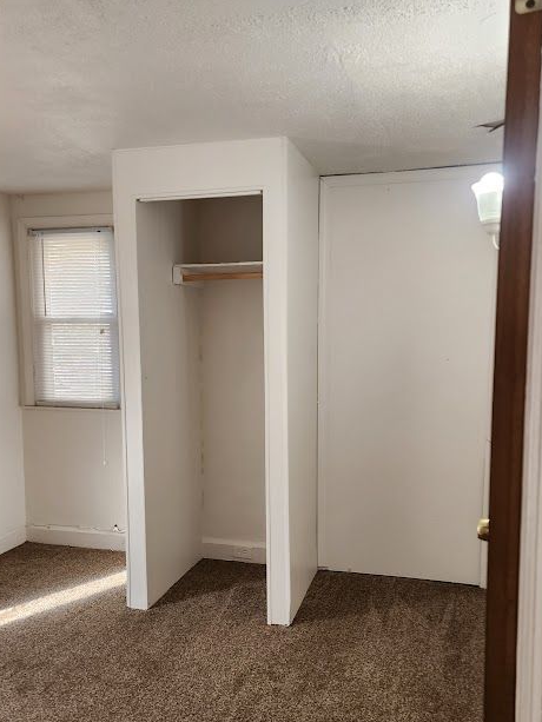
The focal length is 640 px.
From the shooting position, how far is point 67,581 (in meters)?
3.82

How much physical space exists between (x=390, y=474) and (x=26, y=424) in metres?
2.58

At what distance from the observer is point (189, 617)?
130 inches

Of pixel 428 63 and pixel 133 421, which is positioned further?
pixel 133 421

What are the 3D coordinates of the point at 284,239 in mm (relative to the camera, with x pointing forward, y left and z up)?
(3147, -64, 577)

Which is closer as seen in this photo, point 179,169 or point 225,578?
point 179,169

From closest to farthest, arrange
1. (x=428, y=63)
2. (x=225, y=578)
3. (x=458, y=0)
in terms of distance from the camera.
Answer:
(x=458, y=0)
(x=428, y=63)
(x=225, y=578)

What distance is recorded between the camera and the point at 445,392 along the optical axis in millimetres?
3749

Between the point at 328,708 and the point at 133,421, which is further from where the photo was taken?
the point at 133,421

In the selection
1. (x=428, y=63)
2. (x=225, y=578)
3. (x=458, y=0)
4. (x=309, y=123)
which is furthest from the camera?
(x=225, y=578)

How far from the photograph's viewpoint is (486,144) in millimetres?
3284

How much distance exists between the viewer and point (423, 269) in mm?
3751

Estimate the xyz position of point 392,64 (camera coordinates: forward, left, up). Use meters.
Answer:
(2.29, -0.42, 1.01)

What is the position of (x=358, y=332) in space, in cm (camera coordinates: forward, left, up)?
(388, -52, 16)

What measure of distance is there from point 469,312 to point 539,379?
3.13 m

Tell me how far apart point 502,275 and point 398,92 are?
2012 millimetres

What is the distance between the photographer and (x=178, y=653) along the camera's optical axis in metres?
2.93

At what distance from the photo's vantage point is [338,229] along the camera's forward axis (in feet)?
12.7

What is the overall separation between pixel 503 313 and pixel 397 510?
10.7 ft

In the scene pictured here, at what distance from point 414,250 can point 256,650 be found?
91.9 inches

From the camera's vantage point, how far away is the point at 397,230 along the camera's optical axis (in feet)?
12.4

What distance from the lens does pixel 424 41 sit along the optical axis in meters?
2.13

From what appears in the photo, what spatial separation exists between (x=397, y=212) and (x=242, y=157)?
106cm
